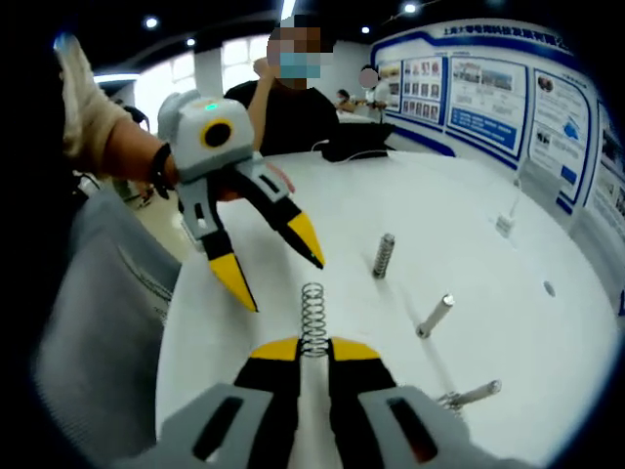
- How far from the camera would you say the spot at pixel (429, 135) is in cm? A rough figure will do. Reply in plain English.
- The picture puts the spot at pixel (429, 135) at a depth of 239 cm.
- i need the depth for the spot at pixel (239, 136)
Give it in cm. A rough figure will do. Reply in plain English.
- The z-distance from the camera to the spot at pixel (239, 136) is 15 cm.
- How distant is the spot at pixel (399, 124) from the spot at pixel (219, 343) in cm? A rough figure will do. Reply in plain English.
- In the real scene, the spot at pixel (219, 343) and the spot at pixel (399, 124) are separated by 394 cm, point to point.
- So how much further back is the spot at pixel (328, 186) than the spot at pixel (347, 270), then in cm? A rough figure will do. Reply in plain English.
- Behind the spot at pixel (347, 270), at a greater camera distance, sits the spot at pixel (328, 186), by 19 cm.
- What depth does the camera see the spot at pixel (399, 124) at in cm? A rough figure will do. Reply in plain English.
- From the viewpoint of this photo, the spot at pixel (399, 124) is 302 cm away.
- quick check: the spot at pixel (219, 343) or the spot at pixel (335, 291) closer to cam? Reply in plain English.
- Measured from the camera, the closer of the spot at pixel (219, 343) and the spot at pixel (335, 291) is the spot at pixel (219, 343).
